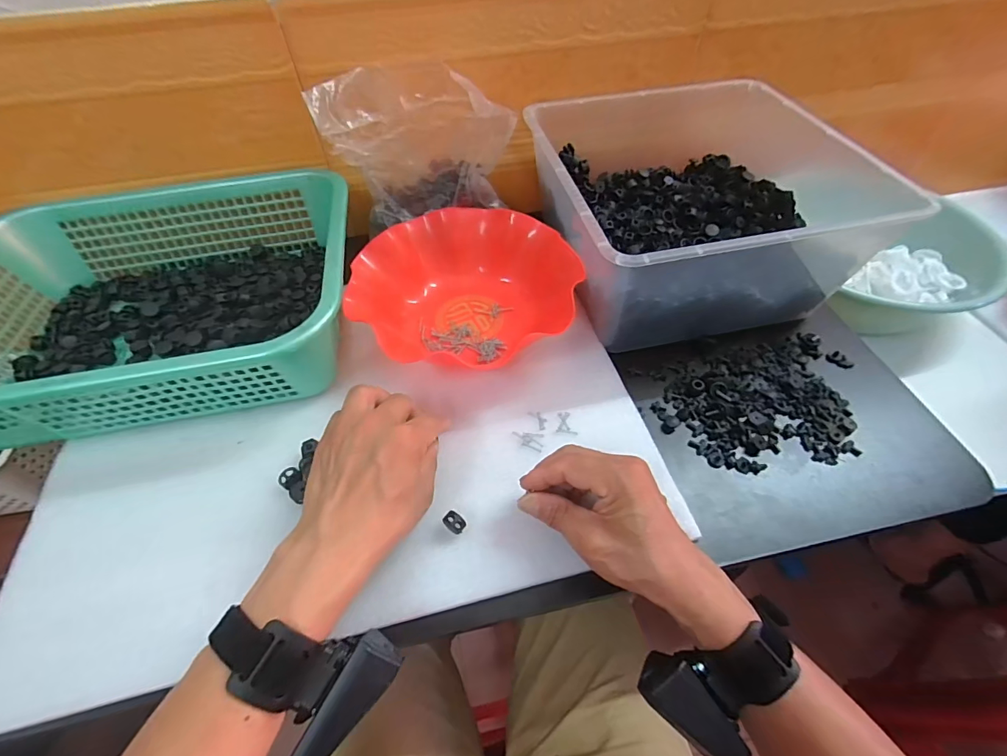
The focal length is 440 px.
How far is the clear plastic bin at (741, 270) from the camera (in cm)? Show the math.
Opposite edges: (581, 260), (934, 197)
Physical size ≈ 40.1 cm
Apparent size = √((934 - 581)² + (260 - 197)²) = 359 px
Distance from the camera = focal length × physical size / apparent size = 440 × 40.1 / 359 = 49.1 cm
